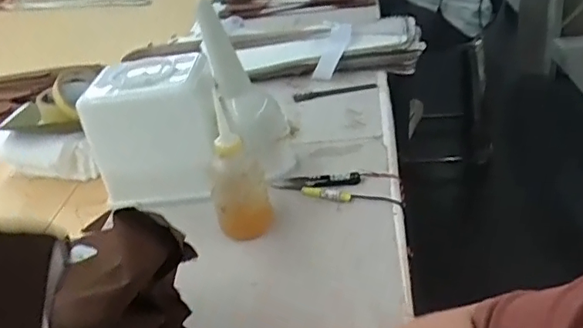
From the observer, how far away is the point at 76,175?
0.831 metres

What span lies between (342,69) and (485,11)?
1209 mm

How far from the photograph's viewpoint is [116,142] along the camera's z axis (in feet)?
2.309

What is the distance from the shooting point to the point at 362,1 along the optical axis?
1.326 meters

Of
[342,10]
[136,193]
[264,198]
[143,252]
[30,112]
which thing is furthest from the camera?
[342,10]

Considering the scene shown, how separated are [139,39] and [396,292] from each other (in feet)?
3.152

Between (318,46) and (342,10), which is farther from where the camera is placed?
(342,10)

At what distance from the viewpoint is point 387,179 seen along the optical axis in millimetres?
719

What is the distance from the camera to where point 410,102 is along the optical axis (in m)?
2.067

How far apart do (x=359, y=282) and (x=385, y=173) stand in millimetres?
195

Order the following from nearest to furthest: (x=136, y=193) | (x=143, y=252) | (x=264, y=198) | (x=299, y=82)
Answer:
(x=143, y=252) → (x=264, y=198) → (x=136, y=193) → (x=299, y=82)

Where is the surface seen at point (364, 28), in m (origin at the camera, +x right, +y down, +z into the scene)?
(0.129, -0.240, 1.016)

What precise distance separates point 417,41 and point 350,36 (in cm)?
13.7

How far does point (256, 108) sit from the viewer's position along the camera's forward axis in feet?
2.423

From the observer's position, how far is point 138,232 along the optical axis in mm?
393

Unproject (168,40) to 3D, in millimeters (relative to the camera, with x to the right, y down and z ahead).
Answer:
(-274, -275, 1274)

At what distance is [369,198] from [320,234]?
92 millimetres

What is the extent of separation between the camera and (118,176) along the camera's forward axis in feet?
2.395

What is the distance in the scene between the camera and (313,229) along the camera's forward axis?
0.646 metres

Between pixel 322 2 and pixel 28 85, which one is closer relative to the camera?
pixel 28 85

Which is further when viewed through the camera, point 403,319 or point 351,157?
point 351,157

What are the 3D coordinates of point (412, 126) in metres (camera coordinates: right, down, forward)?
(0.466, -0.144, 2.210)

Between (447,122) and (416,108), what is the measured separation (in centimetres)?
39.8
